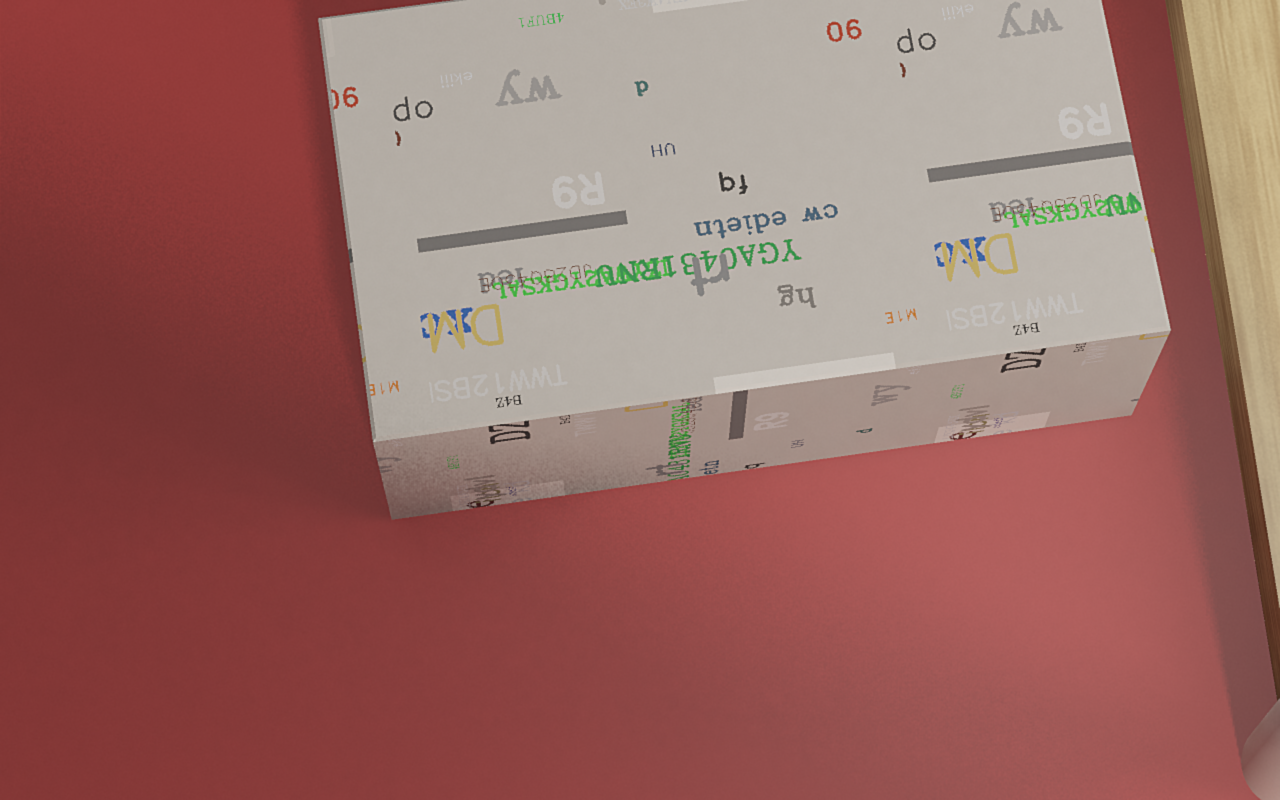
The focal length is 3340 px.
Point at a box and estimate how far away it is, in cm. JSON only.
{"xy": [730, 234], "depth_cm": 70.9}
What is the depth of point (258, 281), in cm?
76.8
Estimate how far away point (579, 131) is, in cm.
71.6
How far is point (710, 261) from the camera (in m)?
0.71
